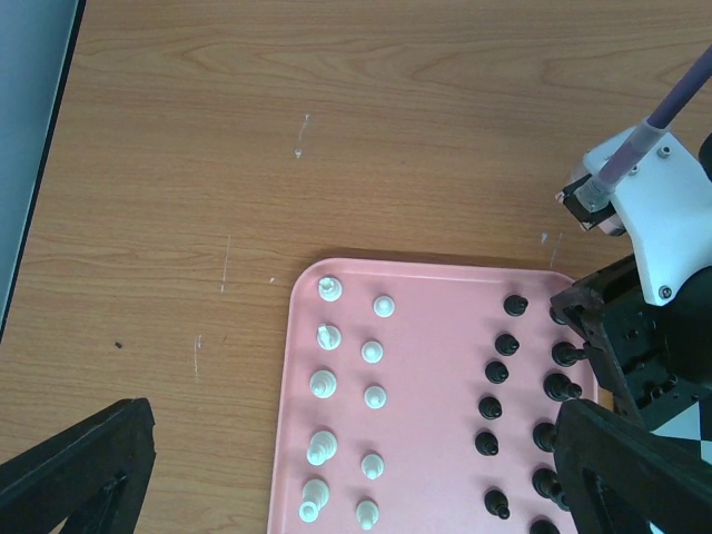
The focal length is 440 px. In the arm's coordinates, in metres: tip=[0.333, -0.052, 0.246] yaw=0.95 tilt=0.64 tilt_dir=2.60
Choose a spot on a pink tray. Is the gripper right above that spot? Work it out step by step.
Pink tray: at (446, 323)
Where the gripper would land: (374, 379)
Offset right in the image: about 0.054 m
Offset up in the image: about 0.040 m
Image right, in the arm's axes = (cos(yaw), sin(yaw)) = (cos(0.95), sin(0.95)) = (0.582, 0.813)
Image up, in the arm's axes = (-sin(yaw), cos(yaw)) = (-0.813, 0.582)
Move = offset right * image right + offset up * image up = 0.054 * (0.582, 0.813) + 0.040 * (-0.813, 0.582) = (-0.001, 0.067) m
Target = tip + move = (0.333, -0.052) + (-0.001, 0.067) = (0.332, 0.015) m
Distance to move = sqrt((-0.001)^2 + 0.067^2) = 0.067 m
Lined up (within 0.02 m)? 0.067 >= 0.02, so no
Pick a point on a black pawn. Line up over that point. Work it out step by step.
Black pawn: at (560, 388)
Where the gripper would land: (374, 379)
Offset right in the image: about 0.129 m
Offset up in the image: about -0.007 m
Image right, in the arm's axes = (cos(yaw), sin(yaw)) = (cos(0.95), sin(0.95)) = (0.582, 0.813)
Image up, in the arm's axes = (-sin(yaw), cos(yaw)) = (-0.813, 0.582)
Move = offset right * image right + offset up * image up = 0.129 * (0.582, 0.813) + (-0.007) * (-0.813, 0.582) = (0.081, 0.101) m
Target = tip + move = (0.333, -0.052) + (0.081, 0.101) = (0.414, 0.049) m
Distance to move = sqrt(0.081^2 + 0.101^2) = 0.129 m
Lined up before the move (within 0.02 m)? 0.129 >= 0.02, so no
